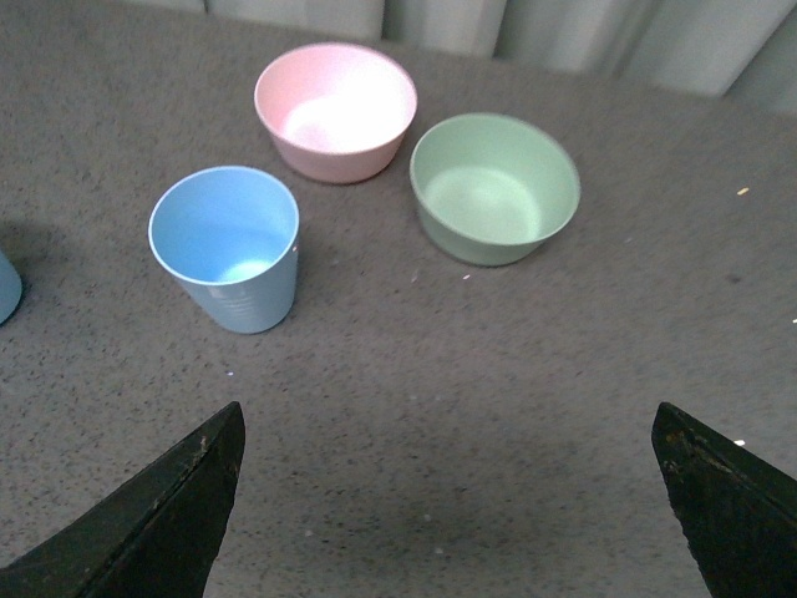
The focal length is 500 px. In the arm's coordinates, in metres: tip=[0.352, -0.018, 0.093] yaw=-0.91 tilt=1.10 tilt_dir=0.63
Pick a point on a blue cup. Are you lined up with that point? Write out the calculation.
Blue cup: pixel (226, 224)
Spot straight below the gripper: (386, 544)
Gap right in the image ≈ -0.106 m
Gap up in the image ≈ 0.168 m
Image right, in the arm's axes = (cos(yaw), sin(yaw)) = (cos(-0.91), sin(-0.91)) = (0.614, -0.790)
Image up, in the arm's axes = (-sin(yaw), cos(yaw)) = (0.790, 0.614)
Move = gap right × image right + gap up × image up = -0.106 × (0.614, -0.790) + 0.168 × (0.790, 0.614) = (0.068, 0.187) m
New position = tip + move = (0.352, -0.018) + (0.068, 0.187) = (0.420, 0.169) m
Distance to move = √(0.068² + 0.187²) = 0.199 m
Lined up (within 0.02 m)? 0.199 ≥ 0.02, so no
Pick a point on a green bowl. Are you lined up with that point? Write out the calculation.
Green bowl: pixel (496, 186)
Spot straight below the gripper: (386, 544)
Gap right in the image ≈ 0.081 m
Gap up in the image ≈ 0.260 m
Image right, in the arm's axes = (cos(yaw), sin(yaw)) = (cos(-0.91), sin(-0.91)) = (0.614, -0.790)
Image up, in the arm's axes = (-sin(yaw), cos(yaw)) = (0.790, 0.614)
Move = gap right × image right + gap up × image up = 0.081 × (0.614, -0.790) + 0.260 × (0.790, 0.614) = (0.255, 0.096) m
New position = tip + move = (0.352, -0.018) + (0.255, 0.096) = (0.607, 0.078) m
Distance to move = √(0.255² + 0.096²) = 0.272 m
Lined up (within 0.02 m)? 0.272 ≥ 0.02, so no
